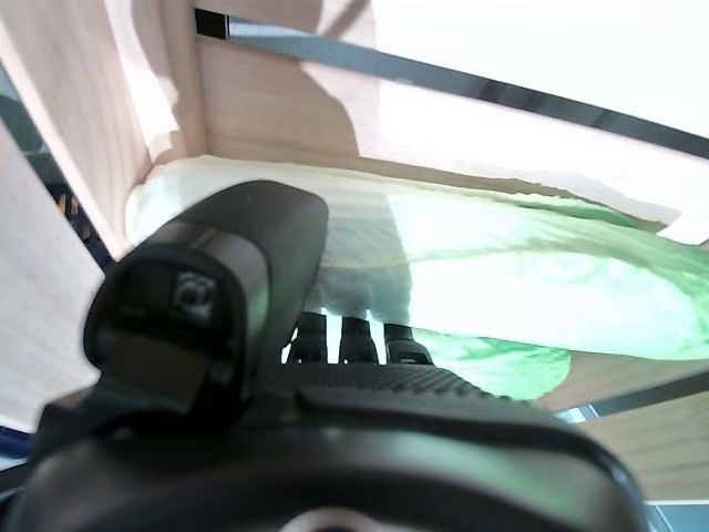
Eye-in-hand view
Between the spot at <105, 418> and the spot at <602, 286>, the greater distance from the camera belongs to the spot at <602, 286>.
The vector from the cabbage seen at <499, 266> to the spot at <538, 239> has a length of two centimetres.
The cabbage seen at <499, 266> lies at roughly fifteen centimetres from the camera.
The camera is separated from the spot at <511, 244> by fifteen centimetres.
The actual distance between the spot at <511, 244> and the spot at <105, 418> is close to sixteen centimetres.
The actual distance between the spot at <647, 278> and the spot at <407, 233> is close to eleven centimetres.
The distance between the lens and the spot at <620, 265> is fifteen centimetres.
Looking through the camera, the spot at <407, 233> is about fourteen centimetres away.
